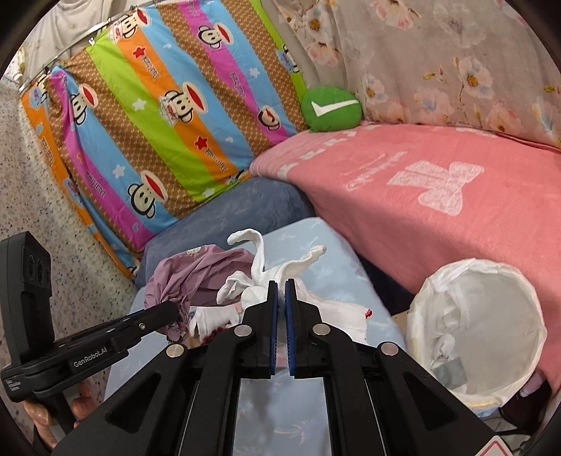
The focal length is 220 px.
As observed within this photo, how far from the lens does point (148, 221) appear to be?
0.916m

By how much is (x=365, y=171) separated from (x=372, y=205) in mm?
163

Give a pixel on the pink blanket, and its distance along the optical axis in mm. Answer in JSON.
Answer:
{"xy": [421, 182], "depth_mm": 448}

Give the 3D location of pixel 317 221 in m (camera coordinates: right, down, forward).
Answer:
(0.096, -0.038, 0.574)

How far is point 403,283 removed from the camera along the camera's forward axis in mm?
499

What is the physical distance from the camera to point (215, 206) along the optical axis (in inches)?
39.88

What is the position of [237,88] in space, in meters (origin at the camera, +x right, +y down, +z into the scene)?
(-0.221, -0.746, 0.897)

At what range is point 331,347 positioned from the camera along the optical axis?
6.9cm

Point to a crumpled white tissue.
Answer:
[269, 274]

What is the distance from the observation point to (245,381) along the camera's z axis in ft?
0.941

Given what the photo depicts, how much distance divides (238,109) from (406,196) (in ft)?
2.982

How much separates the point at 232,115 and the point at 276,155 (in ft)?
1.014

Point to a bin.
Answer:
(480, 326)

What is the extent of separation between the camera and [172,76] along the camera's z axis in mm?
702

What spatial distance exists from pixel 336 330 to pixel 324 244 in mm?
417

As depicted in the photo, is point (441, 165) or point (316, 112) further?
point (316, 112)

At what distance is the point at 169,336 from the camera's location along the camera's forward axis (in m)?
0.168

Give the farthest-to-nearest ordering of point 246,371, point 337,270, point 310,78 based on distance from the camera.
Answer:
point 310,78 → point 337,270 → point 246,371

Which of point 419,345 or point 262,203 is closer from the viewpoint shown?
point 419,345

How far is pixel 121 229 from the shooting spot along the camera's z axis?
0.837m
